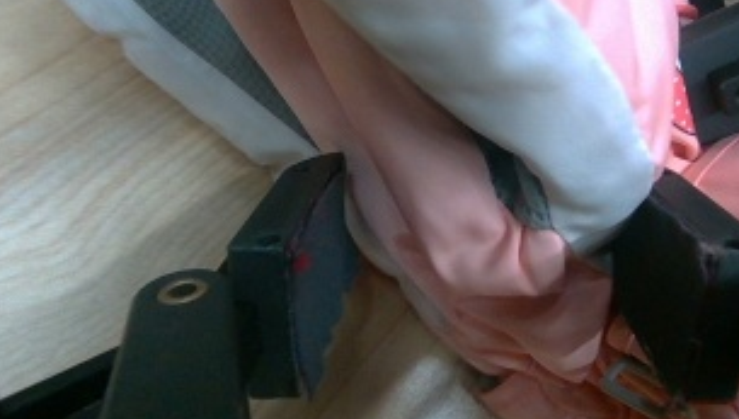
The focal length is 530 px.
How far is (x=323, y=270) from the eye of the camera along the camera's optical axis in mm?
84

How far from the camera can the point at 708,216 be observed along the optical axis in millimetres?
67

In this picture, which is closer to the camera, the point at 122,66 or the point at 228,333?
the point at 228,333

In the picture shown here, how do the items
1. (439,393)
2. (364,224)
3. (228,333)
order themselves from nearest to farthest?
(228,333) < (364,224) < (439,393)

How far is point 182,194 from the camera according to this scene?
11.9 cm

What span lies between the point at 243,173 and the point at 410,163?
2.23 inches

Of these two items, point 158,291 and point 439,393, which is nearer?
point 158,291

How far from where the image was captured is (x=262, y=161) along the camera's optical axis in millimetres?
120

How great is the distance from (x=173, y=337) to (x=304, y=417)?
0.196 ft

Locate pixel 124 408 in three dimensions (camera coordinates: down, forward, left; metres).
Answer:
(0.018, 0.052, 0.022)

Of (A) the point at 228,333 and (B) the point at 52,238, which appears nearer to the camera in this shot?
(A) the point at 228,333

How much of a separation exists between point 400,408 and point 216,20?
0.293 feet

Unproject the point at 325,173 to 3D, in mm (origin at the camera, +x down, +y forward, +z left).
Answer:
(-6, 88, 7)

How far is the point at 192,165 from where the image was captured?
12.1cm

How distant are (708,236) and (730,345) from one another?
1.5 centimetres

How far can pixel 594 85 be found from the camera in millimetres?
67

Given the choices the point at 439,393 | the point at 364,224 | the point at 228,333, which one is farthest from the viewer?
the point at 439,393

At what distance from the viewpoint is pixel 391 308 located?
0.399ft

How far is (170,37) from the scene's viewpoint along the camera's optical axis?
10.5 centimetres

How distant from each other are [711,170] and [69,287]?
12.8 cm

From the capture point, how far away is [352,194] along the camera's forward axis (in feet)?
0.319

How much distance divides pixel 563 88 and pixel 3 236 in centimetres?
10.7

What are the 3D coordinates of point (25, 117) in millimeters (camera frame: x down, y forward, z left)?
(-19, 116, 71)
